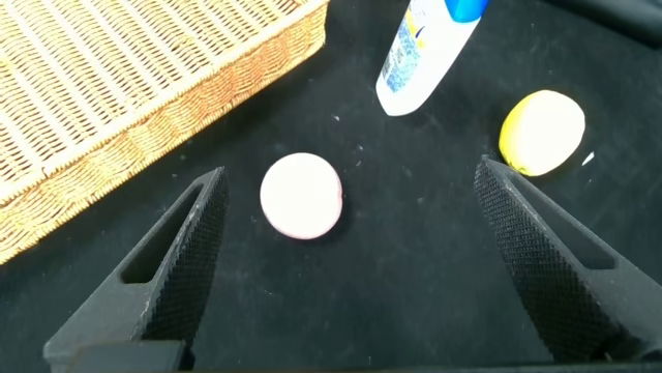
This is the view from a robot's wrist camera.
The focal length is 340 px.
How far should the jaws open to grab the pale ball at (x=300, y=196)?
A) 43 millimeters
B) 65 millimeters
B
Quick one: depth of the pale ball at (x=300, y=196)?
A) 57 millimeters
B) 259 millimeters
C) 27 millimeters
D) 122 millimeters
B
